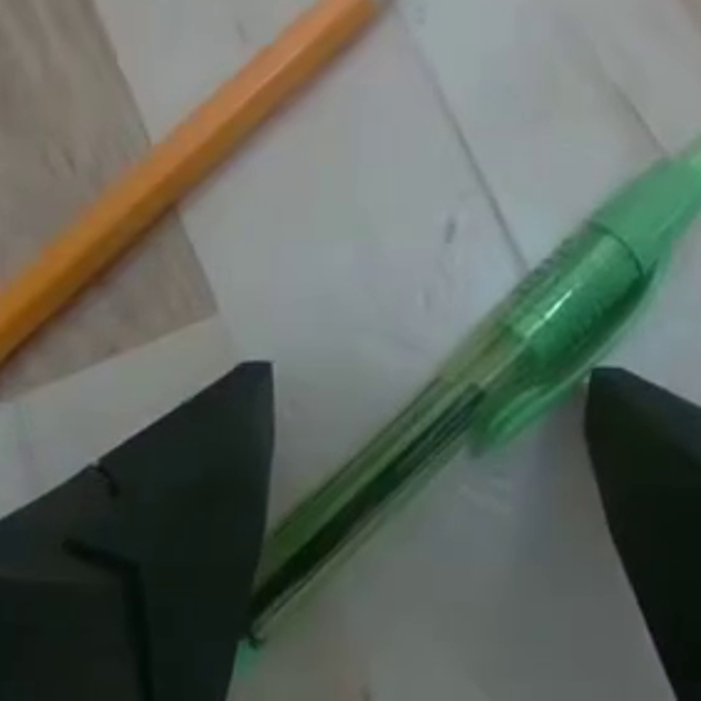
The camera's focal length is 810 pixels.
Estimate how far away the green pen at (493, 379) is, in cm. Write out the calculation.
Real span ≈ 1.4 cm
Opposite edges: (460, 345), (535, 421)
Span in pixels = √((535 - 460)² + (421 - 345)²) = 107 px
Depth = focal length × real span / span in pixels = 810 × 1.4 / 107 = 10.6 cm
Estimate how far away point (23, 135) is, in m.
0.114
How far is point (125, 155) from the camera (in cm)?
11.4
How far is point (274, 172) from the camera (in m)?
0.114
